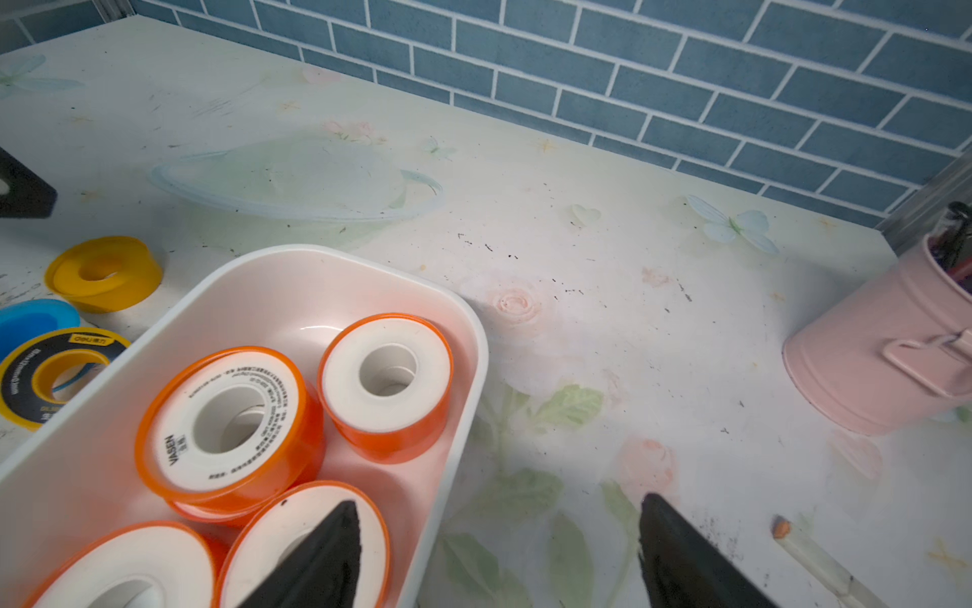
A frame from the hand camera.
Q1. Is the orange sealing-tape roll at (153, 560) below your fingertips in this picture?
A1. Yes.

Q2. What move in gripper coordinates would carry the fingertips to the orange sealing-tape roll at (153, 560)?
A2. Left by 15.2 cm, down by 7.1 cm, forward by 2.7 cm.

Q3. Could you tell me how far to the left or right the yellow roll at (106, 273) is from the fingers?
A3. Left by 28.6 cm.

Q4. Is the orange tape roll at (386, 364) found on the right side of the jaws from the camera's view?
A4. No.

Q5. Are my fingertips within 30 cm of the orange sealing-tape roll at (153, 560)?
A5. Yes.

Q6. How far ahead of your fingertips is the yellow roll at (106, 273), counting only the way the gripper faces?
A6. Approx. 17.4 cm.

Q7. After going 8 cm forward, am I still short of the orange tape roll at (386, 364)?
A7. Yes.

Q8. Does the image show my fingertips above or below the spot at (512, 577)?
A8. Above.

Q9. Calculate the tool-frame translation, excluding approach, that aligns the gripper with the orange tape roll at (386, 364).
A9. Left by 6.6 cm, down by 3.3 cm.

